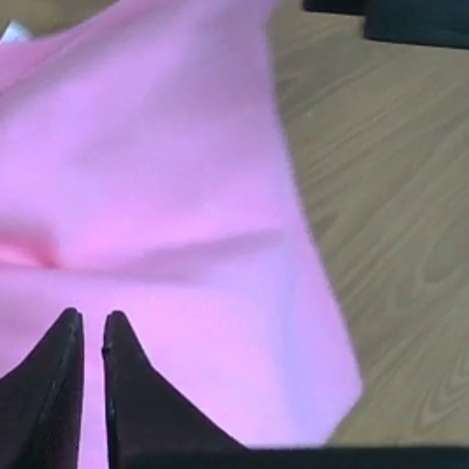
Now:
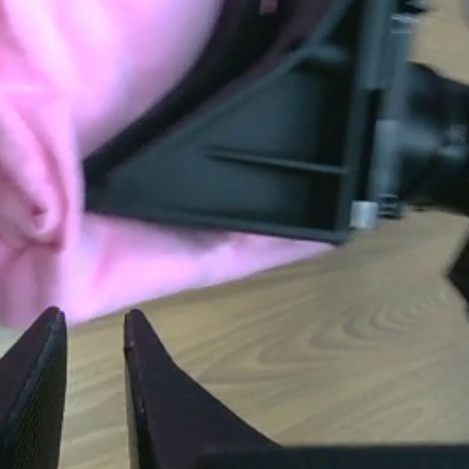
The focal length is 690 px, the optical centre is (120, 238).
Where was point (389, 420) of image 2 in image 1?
out of view
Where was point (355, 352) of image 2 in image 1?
out of view
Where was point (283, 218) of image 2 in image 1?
moved
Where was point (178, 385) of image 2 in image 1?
on the gripper
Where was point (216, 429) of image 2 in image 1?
on the gripper
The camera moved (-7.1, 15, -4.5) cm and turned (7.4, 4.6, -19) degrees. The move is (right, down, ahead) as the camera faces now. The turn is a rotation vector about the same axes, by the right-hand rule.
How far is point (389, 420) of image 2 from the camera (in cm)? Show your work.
Same point in image 1: out of view, so can't triangulate
Depth ≈ 44.3 cm
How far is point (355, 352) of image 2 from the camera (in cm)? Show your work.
Same point in image 1: out of view, so can't triangulate
Depth ≈ 41.3 cm
